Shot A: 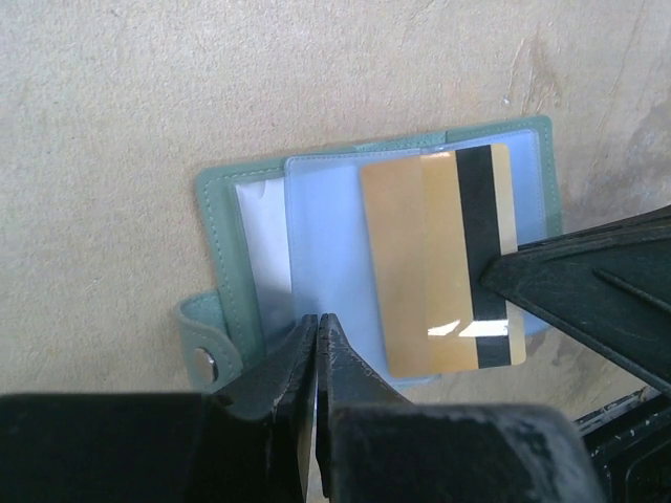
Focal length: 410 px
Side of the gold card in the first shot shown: right.
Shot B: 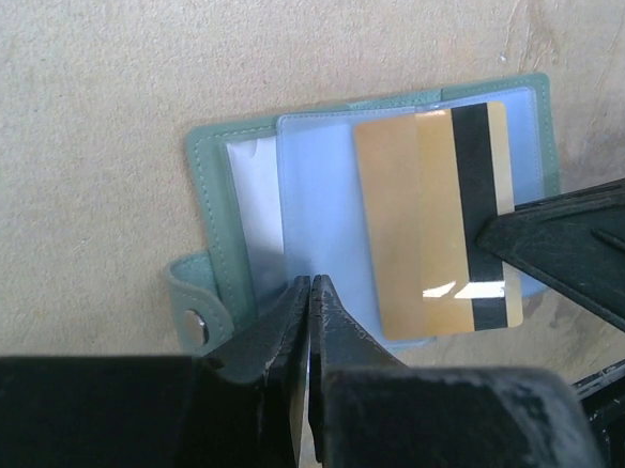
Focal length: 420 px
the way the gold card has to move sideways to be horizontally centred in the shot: left.
